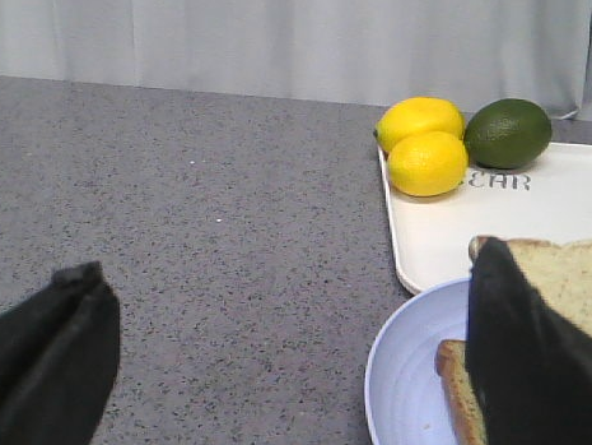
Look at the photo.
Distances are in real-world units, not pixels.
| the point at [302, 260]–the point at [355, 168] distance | 0.159 m. |
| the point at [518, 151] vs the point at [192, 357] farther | The point at [518, 151]. |
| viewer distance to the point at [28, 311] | 0.085 m. |
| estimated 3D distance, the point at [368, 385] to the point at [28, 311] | 0.261 m. |
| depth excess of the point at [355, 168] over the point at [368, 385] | 0.270 m. |
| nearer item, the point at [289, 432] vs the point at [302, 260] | The point at [289, 432]. |
